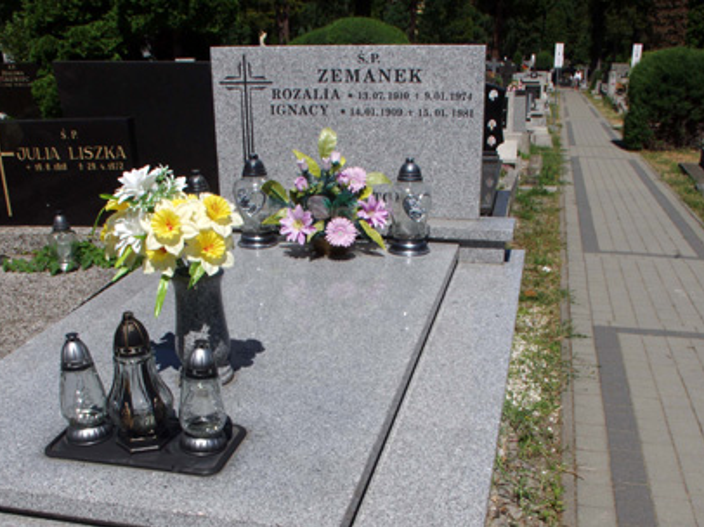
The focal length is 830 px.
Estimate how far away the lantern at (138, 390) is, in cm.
178.4
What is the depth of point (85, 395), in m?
1.757
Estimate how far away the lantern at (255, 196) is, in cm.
316.6
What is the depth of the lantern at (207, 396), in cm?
199.4
